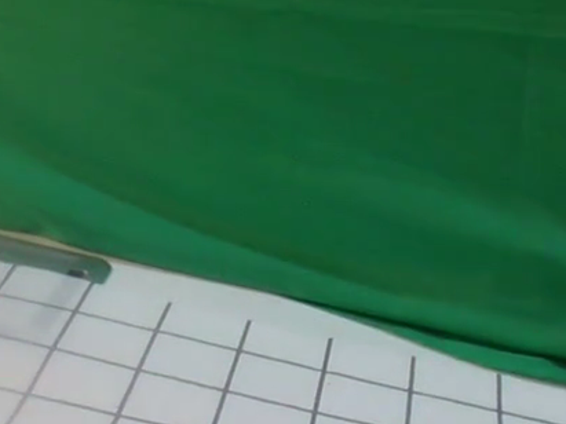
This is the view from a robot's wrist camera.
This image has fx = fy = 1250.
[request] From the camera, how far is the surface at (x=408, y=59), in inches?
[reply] About 26.4 inches.
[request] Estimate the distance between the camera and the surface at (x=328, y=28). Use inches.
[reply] Roughly 26.5 inches from the viewpoint.
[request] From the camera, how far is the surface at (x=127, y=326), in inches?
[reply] The surface at (x=127, y=326) sits about 27.6 inches away.
